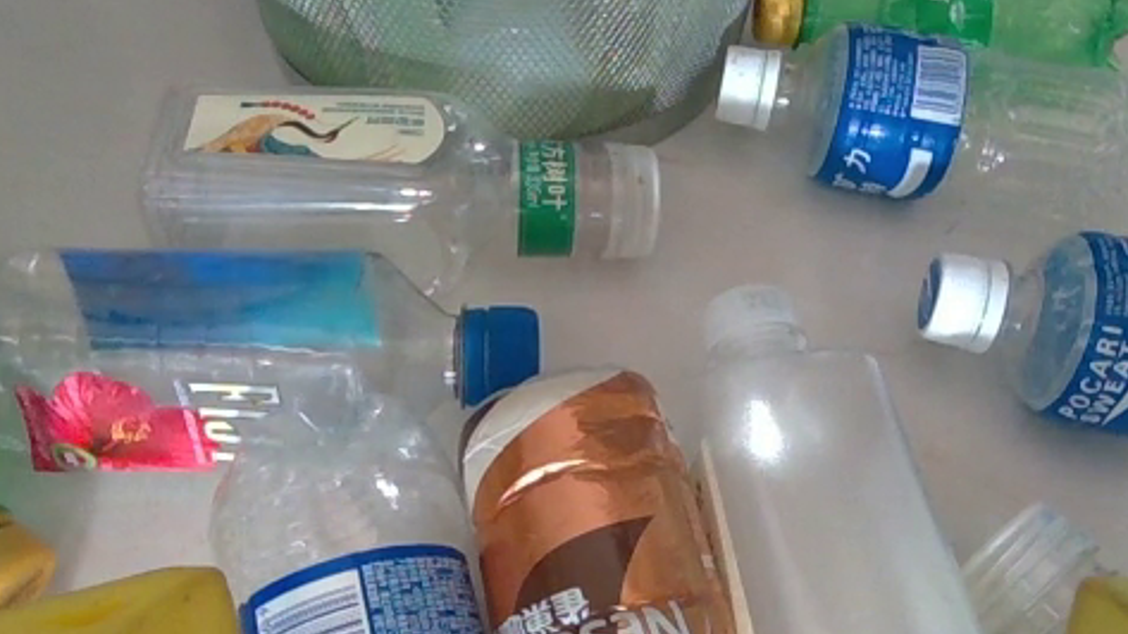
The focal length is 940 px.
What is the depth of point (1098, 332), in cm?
27.9
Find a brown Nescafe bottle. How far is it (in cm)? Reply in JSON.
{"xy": [611, 632], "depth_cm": 20.6}
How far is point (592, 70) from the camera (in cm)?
33.8
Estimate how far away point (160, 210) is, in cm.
27.7
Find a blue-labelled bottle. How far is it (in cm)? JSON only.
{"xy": [888, 113], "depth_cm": 33.8}
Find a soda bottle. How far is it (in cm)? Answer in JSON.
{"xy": [1067, 10], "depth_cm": 38.9}
